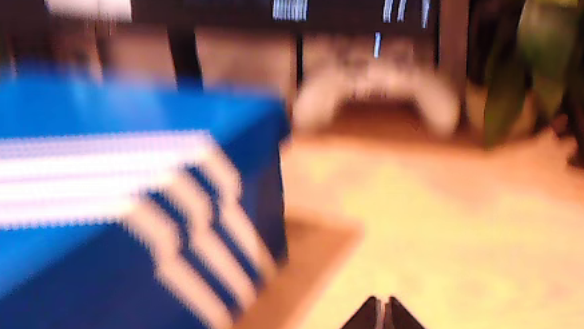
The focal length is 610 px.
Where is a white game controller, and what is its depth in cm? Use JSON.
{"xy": [336, 86], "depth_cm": 58.1}
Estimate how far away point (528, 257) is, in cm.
38.9
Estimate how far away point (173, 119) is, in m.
0.32
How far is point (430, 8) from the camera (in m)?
0.43
